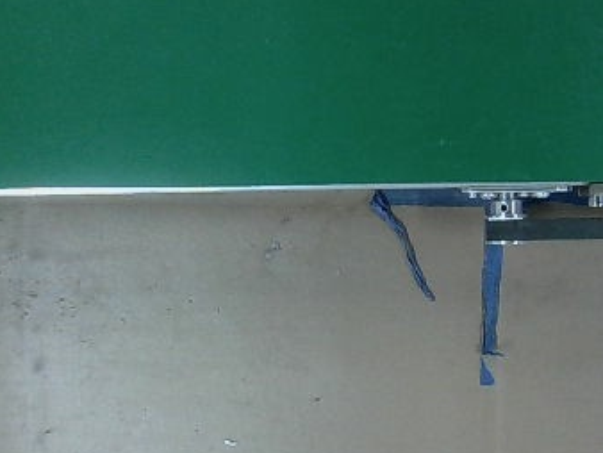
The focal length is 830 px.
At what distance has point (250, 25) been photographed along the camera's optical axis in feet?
1.246

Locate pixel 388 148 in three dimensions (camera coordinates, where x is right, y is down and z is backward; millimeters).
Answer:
(39, -34, -371)

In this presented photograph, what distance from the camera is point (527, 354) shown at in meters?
0.433

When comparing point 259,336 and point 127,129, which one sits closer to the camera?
point 127,129

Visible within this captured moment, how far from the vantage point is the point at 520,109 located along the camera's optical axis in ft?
1.196

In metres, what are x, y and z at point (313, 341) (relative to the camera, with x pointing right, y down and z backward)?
(0.006, 0.062, -0.447)

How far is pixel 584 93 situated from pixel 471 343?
14.7 cm

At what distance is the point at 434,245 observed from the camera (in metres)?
0.439

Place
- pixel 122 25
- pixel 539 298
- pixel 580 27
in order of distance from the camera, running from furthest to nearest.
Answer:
pixel 539 298, pixel 122 25, pixel 580 27

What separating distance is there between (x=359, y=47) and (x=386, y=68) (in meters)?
0.015

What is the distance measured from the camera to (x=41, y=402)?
0.465 meters

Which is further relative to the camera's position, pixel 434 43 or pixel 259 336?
pixel 259 336

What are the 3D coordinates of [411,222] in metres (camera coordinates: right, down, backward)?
(0.058, -0.003, -0.440)

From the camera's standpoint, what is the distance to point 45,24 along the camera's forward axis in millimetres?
391

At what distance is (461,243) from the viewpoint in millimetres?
437

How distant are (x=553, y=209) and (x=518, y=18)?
8.8 centimetres

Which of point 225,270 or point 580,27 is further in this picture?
point 225,270

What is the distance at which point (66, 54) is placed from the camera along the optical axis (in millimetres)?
389

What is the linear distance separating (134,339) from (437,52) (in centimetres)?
22.3

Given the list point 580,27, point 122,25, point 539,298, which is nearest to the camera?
point 580,27

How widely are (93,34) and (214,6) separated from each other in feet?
0.182

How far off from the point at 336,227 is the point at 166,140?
107 mm

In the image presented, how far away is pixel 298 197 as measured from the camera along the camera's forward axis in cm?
44.7
